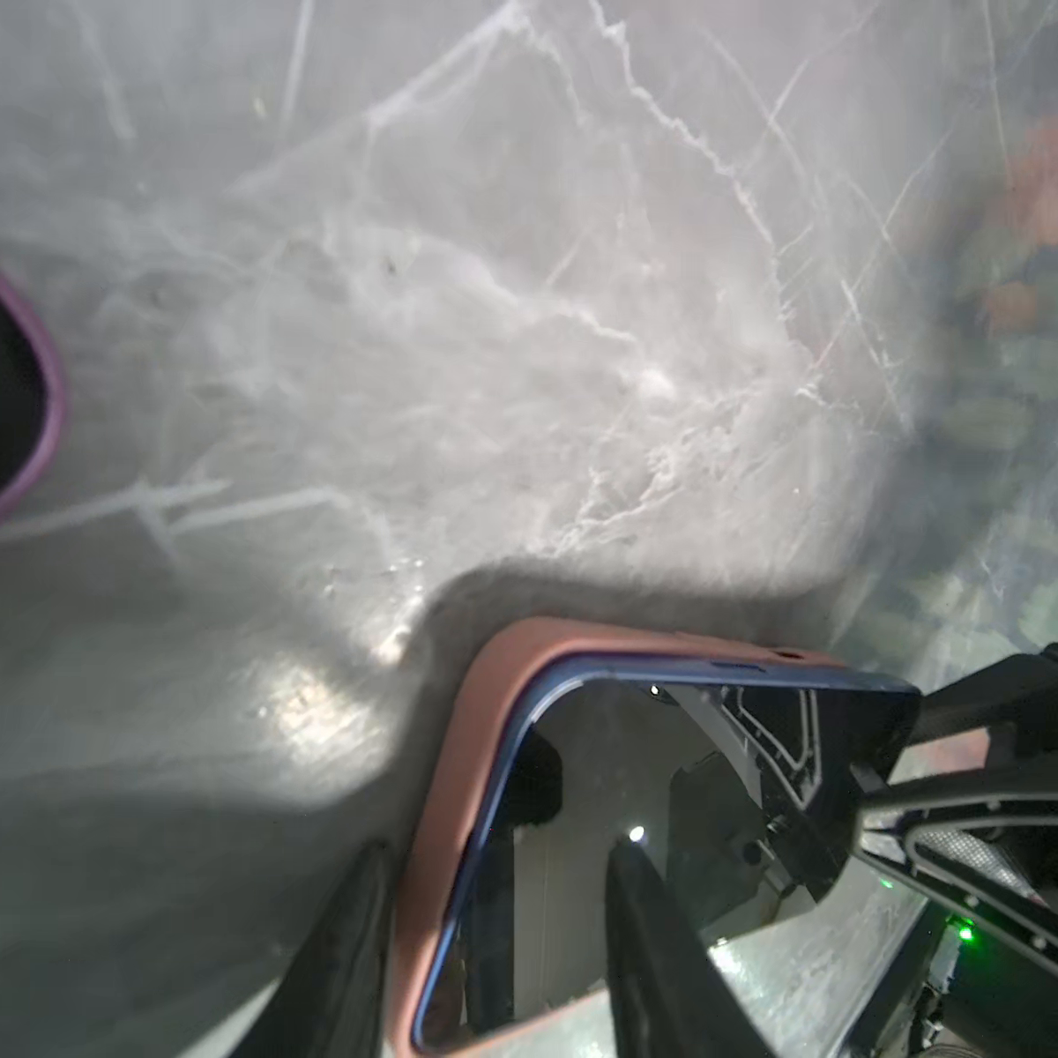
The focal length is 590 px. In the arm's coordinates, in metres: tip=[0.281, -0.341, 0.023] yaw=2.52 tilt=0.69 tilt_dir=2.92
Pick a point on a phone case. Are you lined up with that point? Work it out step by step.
Phone case: pixel (448, 778)
Going straight down, the gripper lands at: (499, 874)
Offset right in the image ≈ -0.006 m
Offset up in the image ≈ 0.015 m
Image right, in the arm's axes = (cos(yaw), sin(yaw)) = (cos(2.52), sin(2.52)) = (-0.813, 0.582)
Image up, in the arm's axes = (-sin(yaw), cos(yaw)) = (-0.582, -0.813)
Move = offset right * image right + offset up * image up = -0.006 * (-0.813, 0.582) + 0.015 * (-0.582, -0.813) = (-0.004, -0.016) m
Goal = tip + move = (0.281, -0.341) + (-0.004, -0.016) = (0.277, -0.357) m
Distance to move = sqrt((-0.004)^2 + (-0.016)^2) = 0.016 m
Lined up (within 0.02 m)? 0.016 < 0.02, so yes
